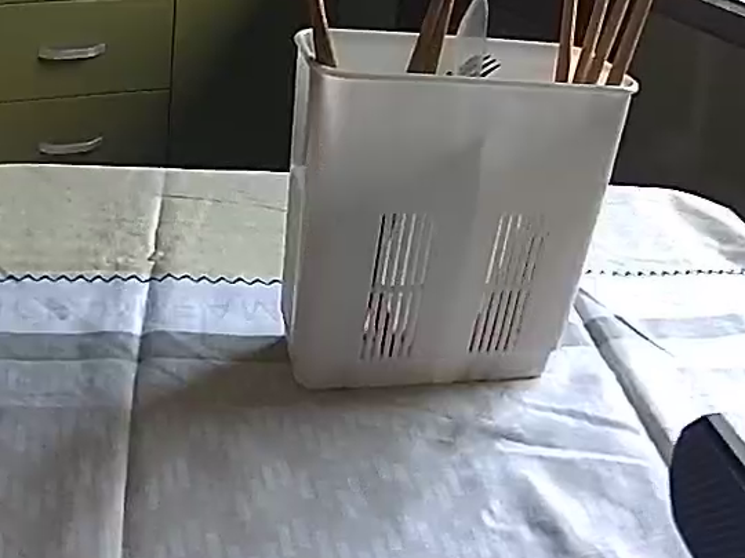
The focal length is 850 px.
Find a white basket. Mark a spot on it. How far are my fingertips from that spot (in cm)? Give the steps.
Where the fingertips would meet: pixel (317, 412), depth ≈ 13.1 cm
White basket: pixel (444, 204), depth ≈ 35.6 cm
Ahead = object depth − fingertip depth = 35.6 − 13.1 = 22.5 cm
Right of the fingertips ≈ 5.3 cm
Down from the fingertips ≈ -2.9 cm
Total distance = √(ahead² + right² + down²) = √(22.5² + 5.3² + (-2.9)²) = 23.3 cm
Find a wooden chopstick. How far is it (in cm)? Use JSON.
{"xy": [628, 48], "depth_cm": 36.7}
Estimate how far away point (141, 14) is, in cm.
180.2
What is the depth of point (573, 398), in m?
0.402
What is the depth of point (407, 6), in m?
1.726
